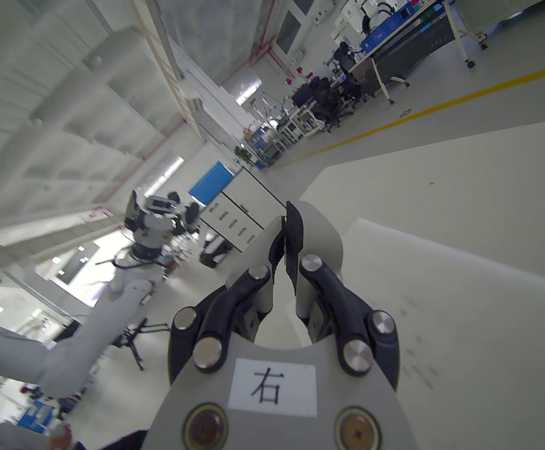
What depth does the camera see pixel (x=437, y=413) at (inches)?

4.8 inches.

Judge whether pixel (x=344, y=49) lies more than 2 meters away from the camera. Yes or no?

Yes.

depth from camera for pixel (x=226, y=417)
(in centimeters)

4.4 centimeters.

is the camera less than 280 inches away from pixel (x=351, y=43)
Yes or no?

Yes.

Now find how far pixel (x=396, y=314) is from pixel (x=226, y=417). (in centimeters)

20.6 centimeters.

